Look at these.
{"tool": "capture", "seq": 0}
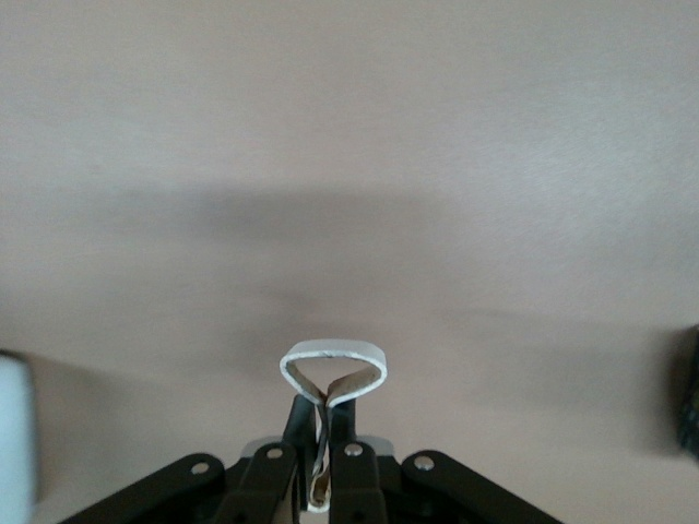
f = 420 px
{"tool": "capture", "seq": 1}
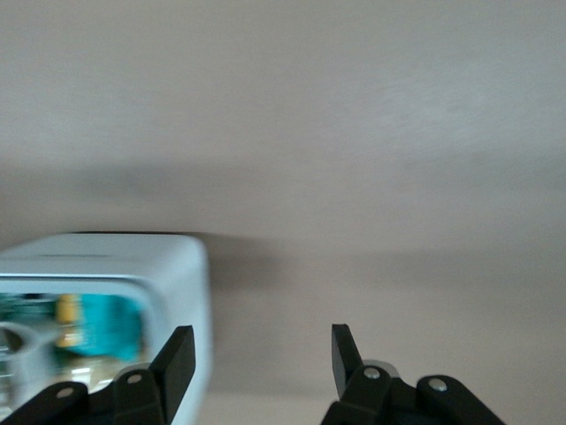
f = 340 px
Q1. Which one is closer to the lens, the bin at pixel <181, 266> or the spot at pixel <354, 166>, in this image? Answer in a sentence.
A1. Checking the bin at pixel <181, 266> against the spot at pixel <354, 166>, the one with less depth is the bin at pixel <181, 266>.

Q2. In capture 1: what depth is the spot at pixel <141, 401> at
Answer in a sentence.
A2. From the lens, the spot at pixel <141, 401> is about 9.6 cm away.

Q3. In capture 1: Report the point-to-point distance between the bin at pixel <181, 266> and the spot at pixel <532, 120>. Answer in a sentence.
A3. Measured point to point, the bin at pixel <181, 266> and the spot at pixel <532, 120> are 30.2 cm apart.

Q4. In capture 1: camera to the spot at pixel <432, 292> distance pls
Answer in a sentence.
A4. Judging by eye, the spot at pixel <432, 292> is 30.9 cm from the camera.

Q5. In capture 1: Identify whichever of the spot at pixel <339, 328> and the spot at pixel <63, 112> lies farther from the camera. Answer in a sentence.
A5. From the camera's viewpoint, the farther of the spot at pixel <339, 328> and the spot at pixel <63, 112> is the spot at pixel <63, 112>.

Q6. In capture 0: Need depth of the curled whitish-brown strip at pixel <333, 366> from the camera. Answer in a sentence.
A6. The distance from the camera to the curled whitish-brown strip at pixel <333, 366> is 26.4 cm.

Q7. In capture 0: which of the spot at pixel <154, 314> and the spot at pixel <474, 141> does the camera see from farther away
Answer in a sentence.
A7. As for the spot at pixel <154, 314> and the spot at pixel <474, 141>, the farther away is the spot at pixel <154, 314>.

